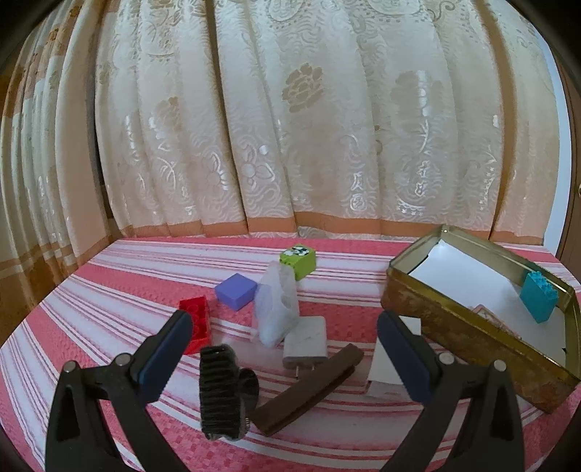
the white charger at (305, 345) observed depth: 17.4 centimeters.
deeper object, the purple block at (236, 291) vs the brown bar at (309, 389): The purple block.
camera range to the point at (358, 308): 23.4 centimeters.
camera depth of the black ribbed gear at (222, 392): 11.7 centimeters.
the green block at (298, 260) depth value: 28.2 centimeters.
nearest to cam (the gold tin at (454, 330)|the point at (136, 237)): The gold tin at (454, 330).
